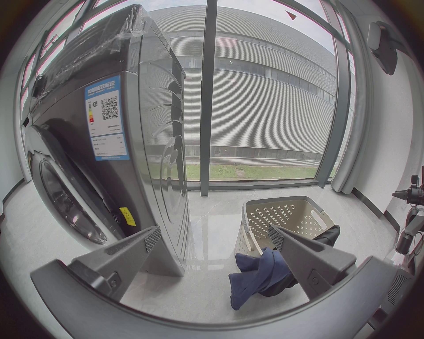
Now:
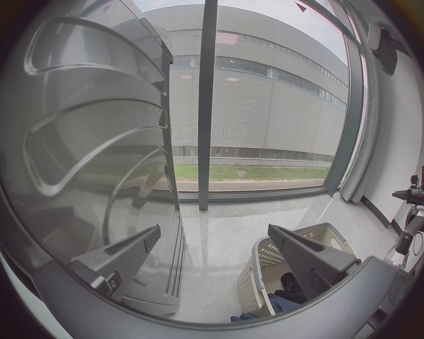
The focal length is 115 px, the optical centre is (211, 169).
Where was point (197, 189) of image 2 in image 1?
[198, 179]
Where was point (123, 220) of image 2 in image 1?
[165, 165]
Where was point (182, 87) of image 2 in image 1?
[187, 92]
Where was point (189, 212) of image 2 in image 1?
[192, 197]
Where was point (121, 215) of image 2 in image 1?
[165, 161]
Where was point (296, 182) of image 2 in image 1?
[287, 173]
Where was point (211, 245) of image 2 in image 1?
[211, 222]
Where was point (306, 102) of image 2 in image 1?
[293, 102]
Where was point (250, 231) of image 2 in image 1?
hidden
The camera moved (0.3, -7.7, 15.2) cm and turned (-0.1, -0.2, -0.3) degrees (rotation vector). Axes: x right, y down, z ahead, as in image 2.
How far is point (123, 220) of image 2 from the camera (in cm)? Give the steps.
Same point in image 1: (165, 165)
Lens distortion: too large to triangulate
Depth by eye ≈ 11.7 cm
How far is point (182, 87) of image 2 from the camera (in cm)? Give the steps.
Same point in image 1: (187, 92)
Lens distortion: too large to triangulate
Depth by eye ≈ 57.0 cm
